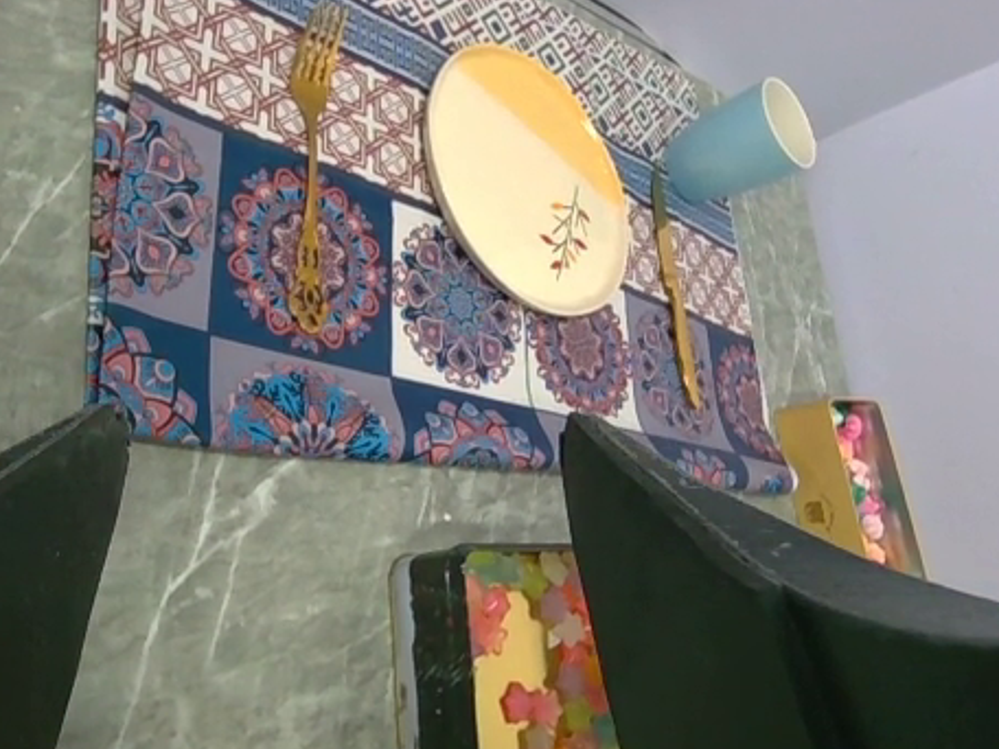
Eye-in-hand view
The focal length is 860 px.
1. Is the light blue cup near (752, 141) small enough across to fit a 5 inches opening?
Yes
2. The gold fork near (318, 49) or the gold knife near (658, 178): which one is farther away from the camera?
The gold knife
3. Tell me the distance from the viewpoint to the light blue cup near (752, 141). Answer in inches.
~27.4 inches
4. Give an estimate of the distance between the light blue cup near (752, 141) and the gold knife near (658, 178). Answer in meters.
~0.083 meters
